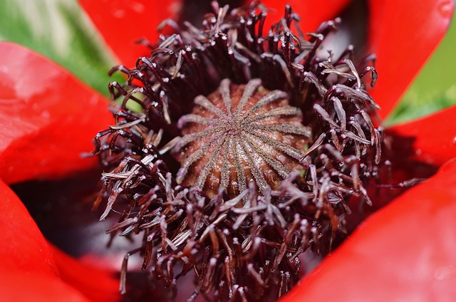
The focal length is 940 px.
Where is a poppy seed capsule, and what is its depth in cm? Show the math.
Position in the image: (240, 139)
Edge pixels: (179, 160), (301, 117)
Size in pixels = √((301 − 179)² + (160 − 117)²) = 129 px
Actual size ≈ 1.7 cm
Distance from the camera = focal length × actual size / size in pixels = 940 × 1.7 / 129 = 12.4 cm
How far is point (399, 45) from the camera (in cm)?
13.0
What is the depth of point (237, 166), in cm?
12.1
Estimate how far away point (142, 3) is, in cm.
13.9
